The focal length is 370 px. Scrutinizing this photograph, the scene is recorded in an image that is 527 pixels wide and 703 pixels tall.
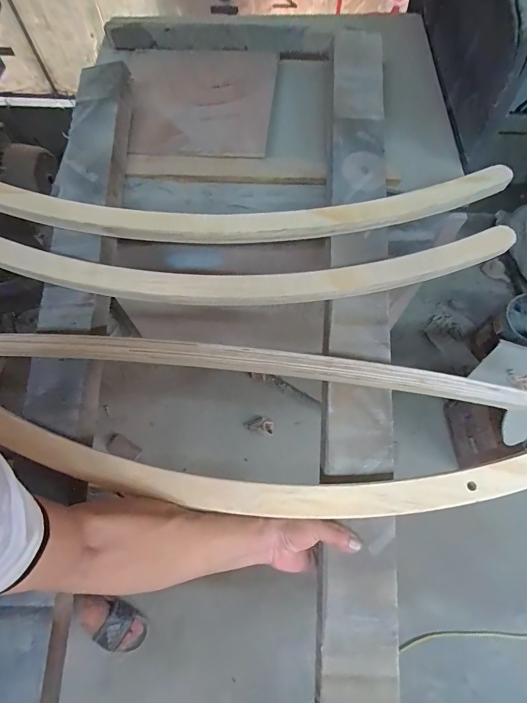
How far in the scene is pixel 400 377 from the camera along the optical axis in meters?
0.477

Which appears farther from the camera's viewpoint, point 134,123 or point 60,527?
point 134,123

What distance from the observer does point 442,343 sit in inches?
54.51

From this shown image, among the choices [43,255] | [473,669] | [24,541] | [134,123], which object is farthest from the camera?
[473,669]

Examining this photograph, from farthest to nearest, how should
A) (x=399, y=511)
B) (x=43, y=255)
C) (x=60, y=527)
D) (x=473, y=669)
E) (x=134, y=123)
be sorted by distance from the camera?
1. (x=473, y=669)
2. (x=134, y=123)
3. (x=43, y=255)
4. (x=399, y=511)
5. (x=60, y=527)

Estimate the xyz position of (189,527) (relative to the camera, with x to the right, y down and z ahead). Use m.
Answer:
(-0.086, 0.202, 0.429)

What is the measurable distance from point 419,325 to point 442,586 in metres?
0.849

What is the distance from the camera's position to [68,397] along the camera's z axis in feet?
1.742

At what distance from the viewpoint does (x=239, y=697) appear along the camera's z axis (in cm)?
102.2

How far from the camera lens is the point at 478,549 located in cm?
111.4

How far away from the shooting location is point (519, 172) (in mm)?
1547

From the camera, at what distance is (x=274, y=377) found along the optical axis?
134.9 cm

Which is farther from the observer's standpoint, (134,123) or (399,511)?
(134,123)

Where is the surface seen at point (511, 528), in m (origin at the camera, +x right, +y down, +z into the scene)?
(0.722, 0.516, 1.110)

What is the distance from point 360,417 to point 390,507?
116mm

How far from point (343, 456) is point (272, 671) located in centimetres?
93.2

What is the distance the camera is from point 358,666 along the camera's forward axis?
44.6 cm

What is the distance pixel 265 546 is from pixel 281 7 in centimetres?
138.6

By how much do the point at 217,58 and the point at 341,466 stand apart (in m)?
0.854

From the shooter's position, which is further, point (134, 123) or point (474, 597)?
point (474, 597)

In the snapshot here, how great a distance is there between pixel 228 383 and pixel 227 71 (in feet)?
2.988

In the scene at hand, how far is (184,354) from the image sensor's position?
464mm

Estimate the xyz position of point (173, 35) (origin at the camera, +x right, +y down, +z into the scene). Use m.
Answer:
(-0.200, -0.699, 0.790)
